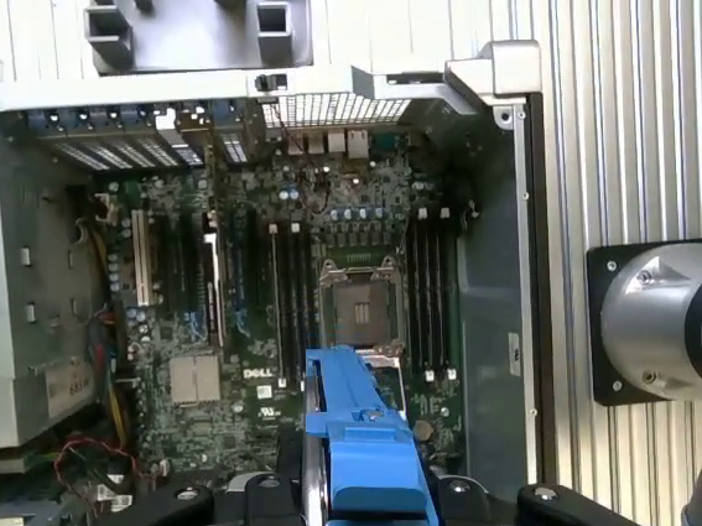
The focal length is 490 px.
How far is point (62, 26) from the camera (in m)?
0.453
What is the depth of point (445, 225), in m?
0.457
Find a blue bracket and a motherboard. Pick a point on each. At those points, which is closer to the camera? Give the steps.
Blue bracket: at (384, 519), depth ≈ 10.1 cm
Motherboard: at (247, 266), depth ≈ 45.4 cm
Comparison: 10.1 < 45.4
Answer: blue bracket
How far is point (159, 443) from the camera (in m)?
0.464
